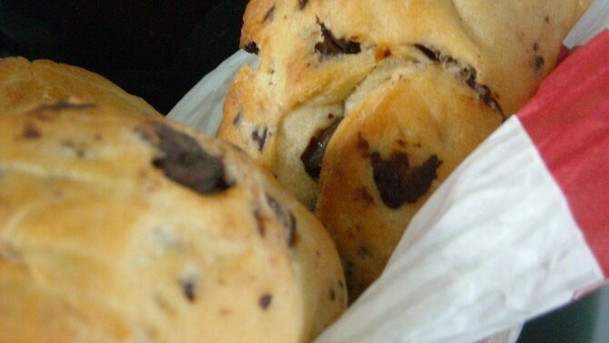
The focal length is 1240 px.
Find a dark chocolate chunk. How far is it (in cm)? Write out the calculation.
Position in the image: (186, 160)
Edges: (140, 129), (224, 190)
Size in the image = √((224 − 140)² + (190 − 129)²) = 104 px
True size ≈ 2.0 cm
Depth = focal length × true size ÷ size in the image = 1240 × 2.0 ÷ 104 = 23.8 cm
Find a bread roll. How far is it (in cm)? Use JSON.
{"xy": [407, 41], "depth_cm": 30.4}
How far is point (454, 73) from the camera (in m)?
0.303
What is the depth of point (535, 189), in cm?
26.3
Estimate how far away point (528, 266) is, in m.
0.257
